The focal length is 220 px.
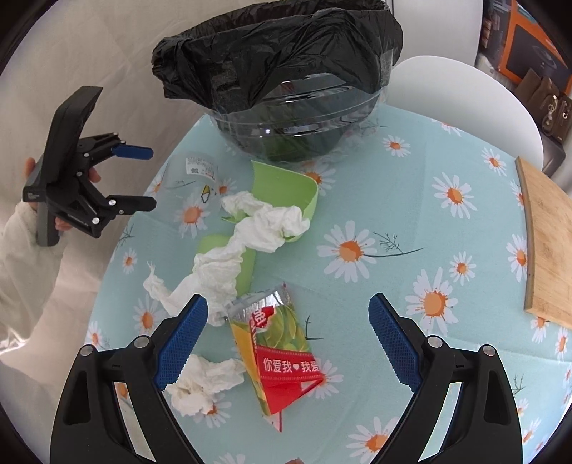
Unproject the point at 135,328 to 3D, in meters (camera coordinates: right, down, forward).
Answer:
(-0.203, 0.123, 0.228)

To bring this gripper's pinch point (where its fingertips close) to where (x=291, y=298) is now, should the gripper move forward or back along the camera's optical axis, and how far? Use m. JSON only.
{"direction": "forward", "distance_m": 0.077}

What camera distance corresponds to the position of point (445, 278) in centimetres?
17.8

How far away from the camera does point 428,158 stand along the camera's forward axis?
0.762ft

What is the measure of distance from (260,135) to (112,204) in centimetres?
15.6

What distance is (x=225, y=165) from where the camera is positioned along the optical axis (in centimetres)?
29.5

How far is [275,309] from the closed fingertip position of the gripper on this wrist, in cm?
4.6

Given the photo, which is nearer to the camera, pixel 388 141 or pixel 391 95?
pixel 388 141

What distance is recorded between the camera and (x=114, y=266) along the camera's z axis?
0.907 feet

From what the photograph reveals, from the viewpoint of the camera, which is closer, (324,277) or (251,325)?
(251,325)

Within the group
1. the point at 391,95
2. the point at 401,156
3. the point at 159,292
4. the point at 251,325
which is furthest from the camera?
the point at 391,95

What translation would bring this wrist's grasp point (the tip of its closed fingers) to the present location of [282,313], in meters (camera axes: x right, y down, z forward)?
(-0.003, 0.025, 0.042)

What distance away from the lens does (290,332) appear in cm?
17.0

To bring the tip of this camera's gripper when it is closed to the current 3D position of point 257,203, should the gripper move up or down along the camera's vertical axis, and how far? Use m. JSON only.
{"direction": "up", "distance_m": 0.064}

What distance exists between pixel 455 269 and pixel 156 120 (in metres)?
0.688

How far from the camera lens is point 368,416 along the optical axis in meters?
0.145

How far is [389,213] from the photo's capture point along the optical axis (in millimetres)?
217

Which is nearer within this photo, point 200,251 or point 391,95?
point 200,251

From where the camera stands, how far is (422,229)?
0.665 ft

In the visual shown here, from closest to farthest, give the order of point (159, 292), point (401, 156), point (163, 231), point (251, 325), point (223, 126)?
point (251, 325) < point (159, 292) < point (223, 126) < point (401, 156) < point (163, 231)

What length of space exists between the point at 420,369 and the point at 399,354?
1.5 centimetres

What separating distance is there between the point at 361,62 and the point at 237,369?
0.903 feet

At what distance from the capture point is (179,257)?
0.252 metres

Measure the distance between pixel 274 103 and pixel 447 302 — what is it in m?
0.242

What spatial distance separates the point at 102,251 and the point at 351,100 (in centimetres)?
60.8

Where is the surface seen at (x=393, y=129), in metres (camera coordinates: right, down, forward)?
(0.155, -0.156, 0.261)

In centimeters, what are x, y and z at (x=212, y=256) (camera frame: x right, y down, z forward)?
(-5.9, 1.5, 17.0)
